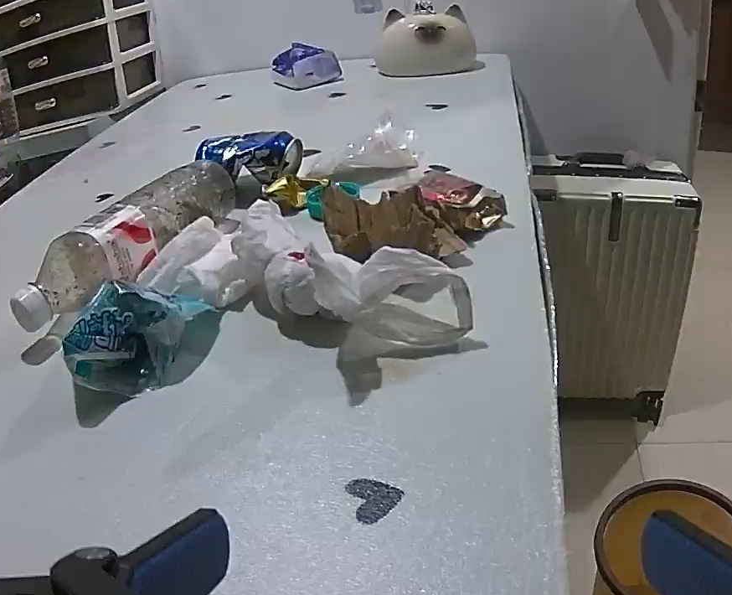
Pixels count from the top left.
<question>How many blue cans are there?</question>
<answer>There is one blue can.</answer>
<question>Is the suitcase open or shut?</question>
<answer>Shut</answer>
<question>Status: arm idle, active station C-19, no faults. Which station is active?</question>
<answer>C-19</answer>
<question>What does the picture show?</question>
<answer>A pale table with dark hearts on it is strewn with rubbish such as a plastic bottle, a can, bags and torn cardboard, with a suitcase standing beside it.</answer>
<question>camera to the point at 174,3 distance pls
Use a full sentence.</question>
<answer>From the lens, the point at 174,3 is about 1225 millimetres away.</answer>
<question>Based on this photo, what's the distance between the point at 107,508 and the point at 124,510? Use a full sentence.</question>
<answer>Measured in 3D, the distance from the point at 107,508 to the point at 124,510 is 11 millimetres.</answer>
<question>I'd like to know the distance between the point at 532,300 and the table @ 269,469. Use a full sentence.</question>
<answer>The estimated distance from the table @ 269,469 to the point at 532,300 is 207 millimetres.</answer>
